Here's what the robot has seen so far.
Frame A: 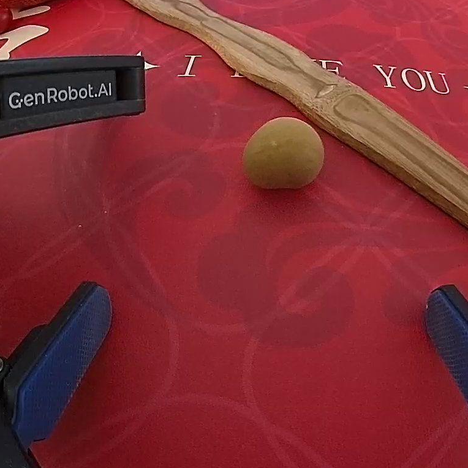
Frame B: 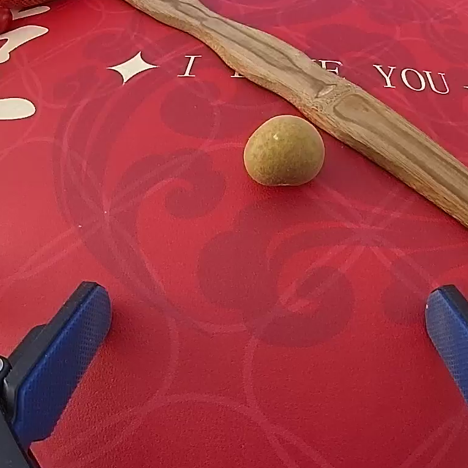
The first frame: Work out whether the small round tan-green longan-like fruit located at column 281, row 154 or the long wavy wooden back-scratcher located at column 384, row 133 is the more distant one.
The long wavy wooden back-scratcher is further away.
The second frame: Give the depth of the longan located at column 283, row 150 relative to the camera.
Approximately 123 millimetres.
